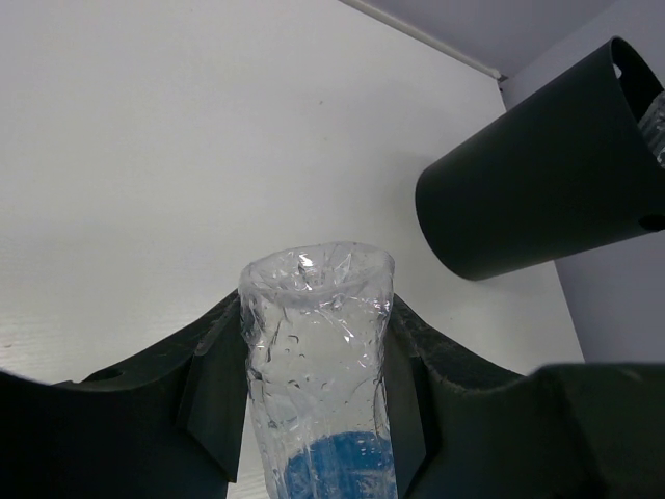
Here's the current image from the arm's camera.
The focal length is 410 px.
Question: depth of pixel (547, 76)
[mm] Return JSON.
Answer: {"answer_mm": 780}

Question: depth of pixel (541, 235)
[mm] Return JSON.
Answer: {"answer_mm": 429}

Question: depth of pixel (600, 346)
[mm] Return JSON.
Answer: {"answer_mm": 686}

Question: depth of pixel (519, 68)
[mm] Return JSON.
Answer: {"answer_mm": 818}

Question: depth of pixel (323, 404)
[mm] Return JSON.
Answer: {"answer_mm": 156}

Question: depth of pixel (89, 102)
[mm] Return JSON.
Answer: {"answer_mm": 325}

